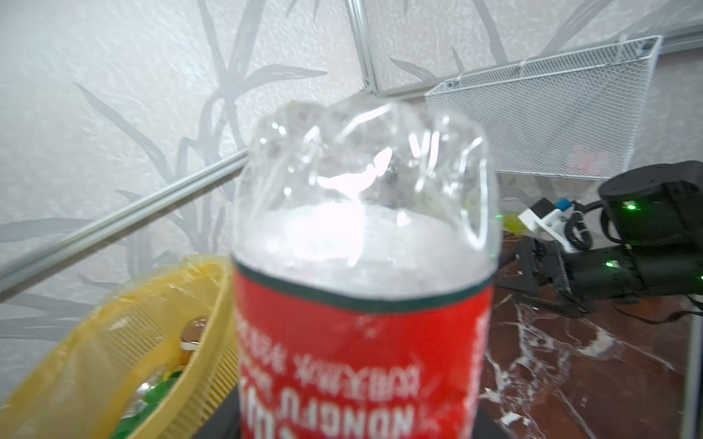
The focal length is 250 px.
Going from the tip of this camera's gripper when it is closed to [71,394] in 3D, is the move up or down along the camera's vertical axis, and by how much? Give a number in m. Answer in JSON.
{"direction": "down", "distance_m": 0.166}

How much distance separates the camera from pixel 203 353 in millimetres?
253

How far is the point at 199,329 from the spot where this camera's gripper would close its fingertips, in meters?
0.412

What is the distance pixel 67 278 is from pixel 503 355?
0.798 m

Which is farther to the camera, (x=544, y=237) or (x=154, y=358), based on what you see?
(x=154, y=358)

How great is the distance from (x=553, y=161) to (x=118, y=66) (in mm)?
852

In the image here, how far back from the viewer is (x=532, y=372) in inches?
15.85

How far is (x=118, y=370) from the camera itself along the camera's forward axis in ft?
1.250

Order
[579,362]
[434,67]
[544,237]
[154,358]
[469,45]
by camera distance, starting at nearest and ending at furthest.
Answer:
1. [544,237]
2. [579,362]
3. [154,358]
4. [469,45]
5. [434,67]

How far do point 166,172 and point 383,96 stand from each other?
24.29 inches

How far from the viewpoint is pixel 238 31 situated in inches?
21.46

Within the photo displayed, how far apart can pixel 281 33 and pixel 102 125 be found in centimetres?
41.8

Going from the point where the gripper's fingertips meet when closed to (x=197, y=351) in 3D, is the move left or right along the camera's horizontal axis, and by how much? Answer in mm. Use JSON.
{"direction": "left", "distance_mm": 153}

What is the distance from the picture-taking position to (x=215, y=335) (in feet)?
0.910

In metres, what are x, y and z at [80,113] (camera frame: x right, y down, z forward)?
(-0.463, -0.168, 0.422)

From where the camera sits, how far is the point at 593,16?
0.415 m

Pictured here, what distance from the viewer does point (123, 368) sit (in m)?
0.388

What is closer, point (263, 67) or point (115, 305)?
point (115, 305)

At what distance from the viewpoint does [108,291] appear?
49.0 centimetres

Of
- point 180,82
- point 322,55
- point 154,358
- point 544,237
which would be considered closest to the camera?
point 544,237

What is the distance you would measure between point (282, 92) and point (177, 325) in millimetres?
536

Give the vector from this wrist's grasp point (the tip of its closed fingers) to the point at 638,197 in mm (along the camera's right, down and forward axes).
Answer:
(279, -70, 143)

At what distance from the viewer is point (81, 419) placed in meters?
0.322

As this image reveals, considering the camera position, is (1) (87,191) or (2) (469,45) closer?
(1) (87,191)

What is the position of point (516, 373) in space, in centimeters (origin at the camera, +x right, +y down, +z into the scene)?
(27.7, 24.0, 40.8)

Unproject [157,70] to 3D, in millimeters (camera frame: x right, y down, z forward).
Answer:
(-372, -266, 473)

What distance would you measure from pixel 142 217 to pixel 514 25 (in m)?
0.807
